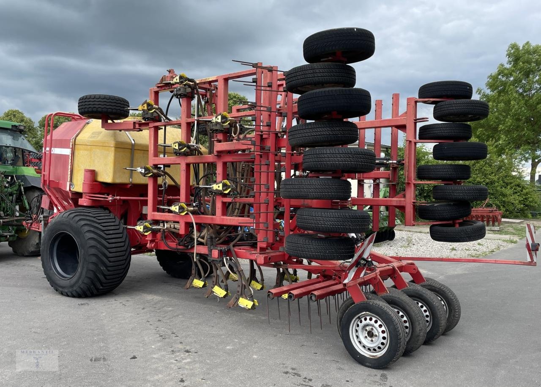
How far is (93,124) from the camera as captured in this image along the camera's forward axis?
6.66m

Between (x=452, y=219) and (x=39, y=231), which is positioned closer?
(x=452, y=219)

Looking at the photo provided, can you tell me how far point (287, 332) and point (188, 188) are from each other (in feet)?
7.03

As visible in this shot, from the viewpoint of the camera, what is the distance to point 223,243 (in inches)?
228

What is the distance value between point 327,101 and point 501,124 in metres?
29.2

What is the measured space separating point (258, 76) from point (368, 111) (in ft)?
4.84

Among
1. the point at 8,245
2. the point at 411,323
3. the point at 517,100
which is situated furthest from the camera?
the point at 517,100

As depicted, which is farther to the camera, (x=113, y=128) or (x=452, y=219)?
(x=113, y=128)

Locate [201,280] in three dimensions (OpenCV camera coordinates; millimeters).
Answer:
(-850, 1065, 5621)

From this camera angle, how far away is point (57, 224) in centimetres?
607

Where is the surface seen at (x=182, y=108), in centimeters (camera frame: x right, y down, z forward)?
(-109, -106, 570)

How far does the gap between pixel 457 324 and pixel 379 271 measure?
147 cm

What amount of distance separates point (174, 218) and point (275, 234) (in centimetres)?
137

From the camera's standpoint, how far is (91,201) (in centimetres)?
627

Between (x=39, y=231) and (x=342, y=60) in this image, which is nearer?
(x=342, y=60)

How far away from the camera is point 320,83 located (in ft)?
13.8

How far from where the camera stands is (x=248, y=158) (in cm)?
509

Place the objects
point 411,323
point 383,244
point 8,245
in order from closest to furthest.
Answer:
point 411,323
point 8,245
point 383,244

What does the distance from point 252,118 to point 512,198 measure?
69.7ft

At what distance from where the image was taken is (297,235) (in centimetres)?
442

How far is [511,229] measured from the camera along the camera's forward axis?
17422 mm

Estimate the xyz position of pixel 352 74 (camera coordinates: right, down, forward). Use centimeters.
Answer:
(76, -111, 427)

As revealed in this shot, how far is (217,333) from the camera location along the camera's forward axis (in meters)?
4.69
